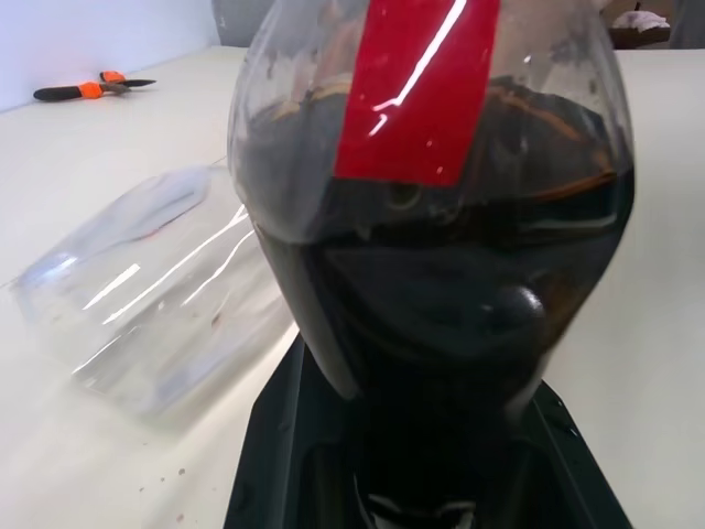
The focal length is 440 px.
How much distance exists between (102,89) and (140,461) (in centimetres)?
60.8

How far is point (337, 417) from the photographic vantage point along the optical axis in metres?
0.06

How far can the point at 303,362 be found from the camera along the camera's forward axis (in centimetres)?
6.6

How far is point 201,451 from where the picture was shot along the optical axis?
0.475 feet

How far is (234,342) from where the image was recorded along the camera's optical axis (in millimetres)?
180

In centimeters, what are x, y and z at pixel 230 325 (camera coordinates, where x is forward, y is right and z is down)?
(18.8, -5.2, 2.5)

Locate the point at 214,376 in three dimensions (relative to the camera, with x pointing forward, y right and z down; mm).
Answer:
(167, -53, 42)

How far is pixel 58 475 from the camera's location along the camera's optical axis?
14.0 centimetres

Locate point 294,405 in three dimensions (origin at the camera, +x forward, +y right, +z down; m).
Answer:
(0.062, -0.008, 0.020)

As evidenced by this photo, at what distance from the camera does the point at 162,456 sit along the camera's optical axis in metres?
0.14

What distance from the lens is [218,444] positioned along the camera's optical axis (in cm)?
14.6

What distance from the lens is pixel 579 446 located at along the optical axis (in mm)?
62

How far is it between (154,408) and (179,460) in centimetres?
2.5

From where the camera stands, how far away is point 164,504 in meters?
0.13

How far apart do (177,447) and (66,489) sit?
34 millimetres
